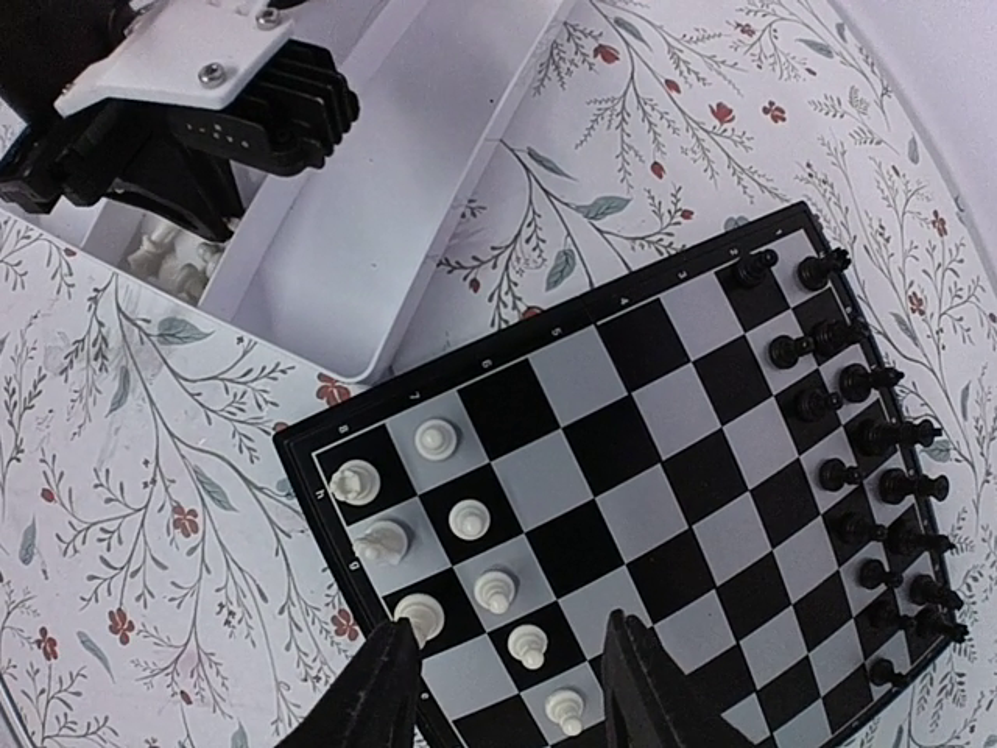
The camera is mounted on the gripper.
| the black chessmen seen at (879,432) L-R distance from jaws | Right by 18.4 cm. |
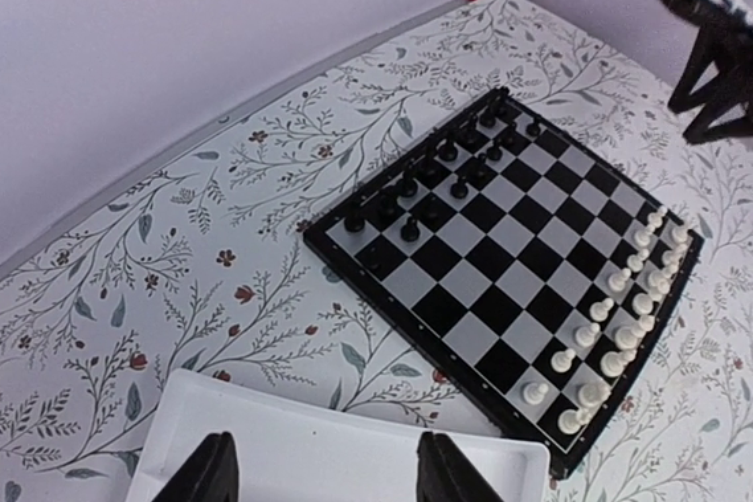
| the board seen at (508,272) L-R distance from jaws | Right by 14.5 cm. |
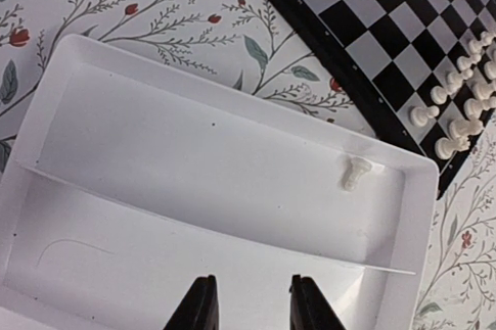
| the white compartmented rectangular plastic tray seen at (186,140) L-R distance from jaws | Left by 4.3 cm. |
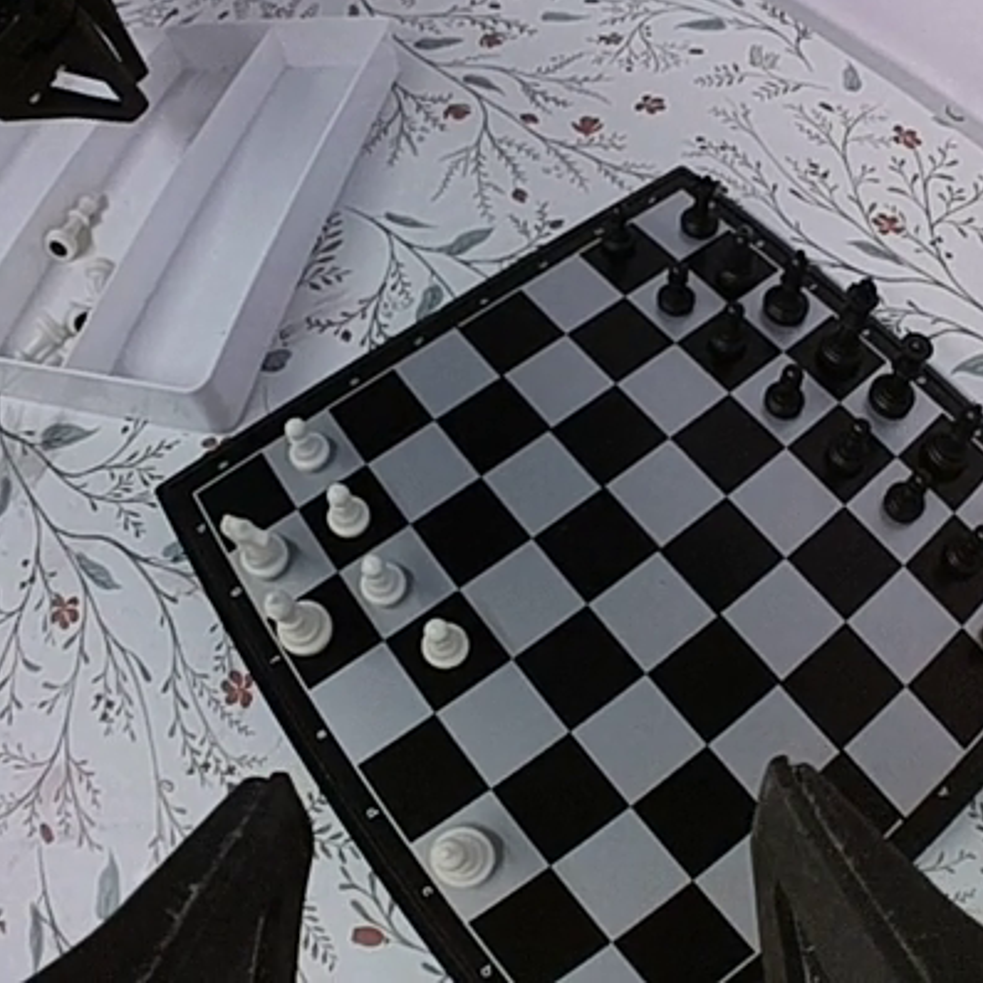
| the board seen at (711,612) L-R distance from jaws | Right by 6.6 cm. |
